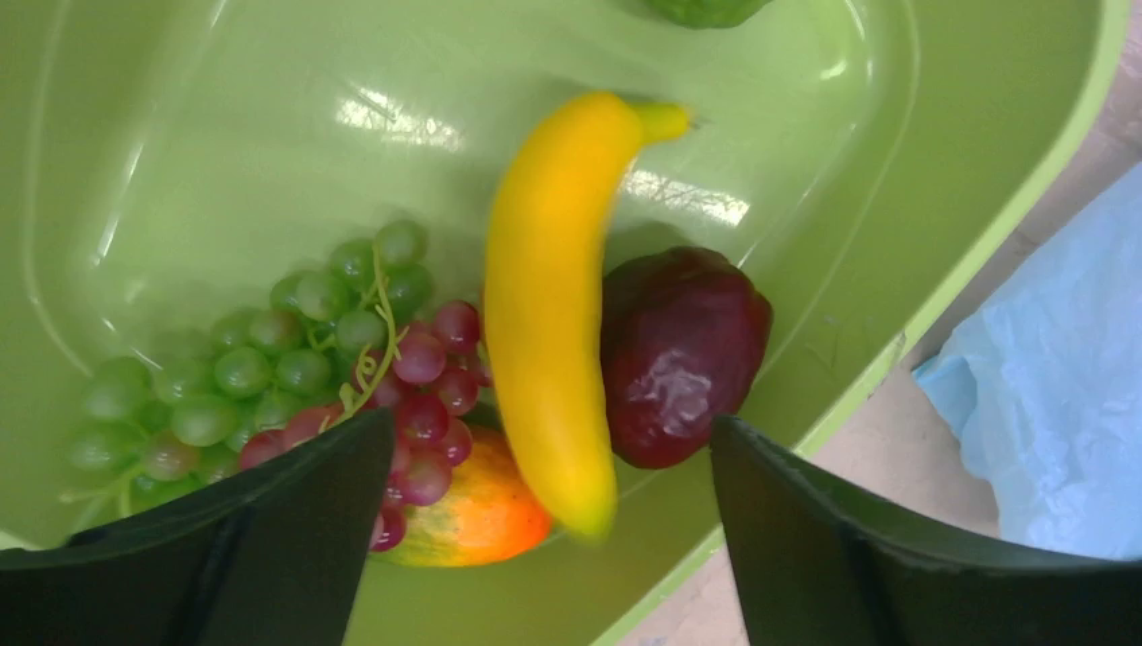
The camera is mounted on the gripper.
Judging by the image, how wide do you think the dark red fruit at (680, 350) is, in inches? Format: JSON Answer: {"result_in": 2.4}
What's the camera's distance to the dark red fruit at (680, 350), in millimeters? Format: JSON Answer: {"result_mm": 200}
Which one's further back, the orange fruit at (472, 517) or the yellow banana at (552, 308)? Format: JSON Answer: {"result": "orange fruit"}
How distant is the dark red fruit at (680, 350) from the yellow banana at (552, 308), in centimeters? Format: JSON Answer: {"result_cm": 4.7}
